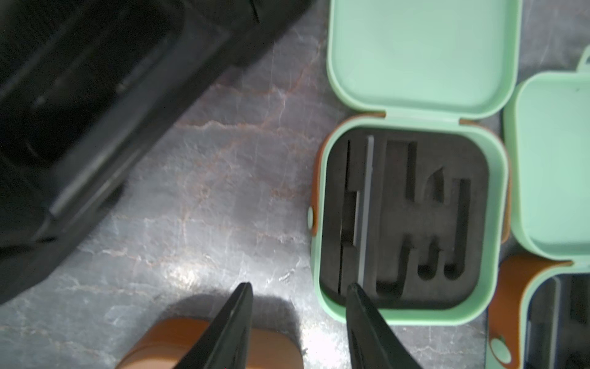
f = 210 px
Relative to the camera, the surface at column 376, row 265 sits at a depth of 4.9 inches.
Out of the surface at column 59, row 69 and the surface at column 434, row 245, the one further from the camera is the surface at column 434, row 245.
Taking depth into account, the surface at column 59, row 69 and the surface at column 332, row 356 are 7.8 inches apart.
